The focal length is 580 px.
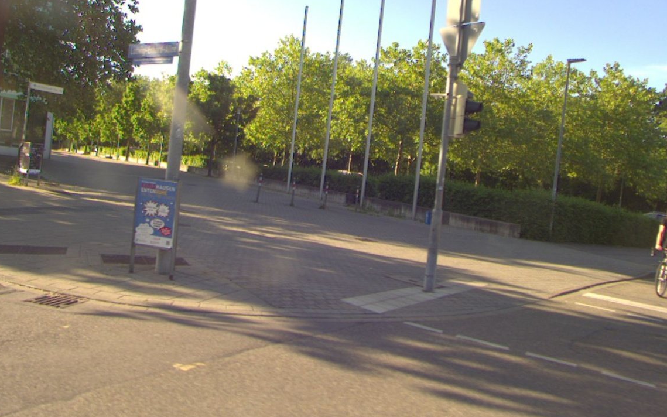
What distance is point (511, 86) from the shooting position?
41072mm

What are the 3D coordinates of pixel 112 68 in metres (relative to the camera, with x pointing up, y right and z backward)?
(6.81, -11.15, -28.35)

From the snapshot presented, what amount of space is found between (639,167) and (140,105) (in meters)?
48.7

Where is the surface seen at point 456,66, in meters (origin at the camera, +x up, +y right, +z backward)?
(2.13, 1.90, -9.00)

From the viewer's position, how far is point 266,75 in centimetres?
5131

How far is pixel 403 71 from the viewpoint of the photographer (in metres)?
41.4

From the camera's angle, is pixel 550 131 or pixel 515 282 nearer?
pixel 515 282

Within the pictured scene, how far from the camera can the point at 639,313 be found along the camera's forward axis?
32.8ft

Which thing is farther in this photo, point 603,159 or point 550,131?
point 603,159

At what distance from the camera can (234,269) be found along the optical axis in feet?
29.1

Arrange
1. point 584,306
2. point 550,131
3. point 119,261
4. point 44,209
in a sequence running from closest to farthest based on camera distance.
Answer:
point 119,261 < point 584,306 < point 44,209 < point 550,131

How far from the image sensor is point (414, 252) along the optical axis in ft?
46.1

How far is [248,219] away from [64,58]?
1637 centimetres

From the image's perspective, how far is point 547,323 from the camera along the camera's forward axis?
813 cm

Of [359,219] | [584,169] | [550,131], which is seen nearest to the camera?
[359,219]

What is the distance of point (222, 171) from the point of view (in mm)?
44629

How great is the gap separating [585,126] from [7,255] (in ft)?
149

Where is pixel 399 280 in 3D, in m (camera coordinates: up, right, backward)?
(-1.16, 1.10, -9.88)

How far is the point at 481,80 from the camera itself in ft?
133

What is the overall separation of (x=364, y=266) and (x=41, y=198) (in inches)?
374

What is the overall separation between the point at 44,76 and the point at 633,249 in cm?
3007

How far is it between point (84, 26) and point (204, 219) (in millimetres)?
16272

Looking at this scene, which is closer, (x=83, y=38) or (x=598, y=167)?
(x=83, y=38)
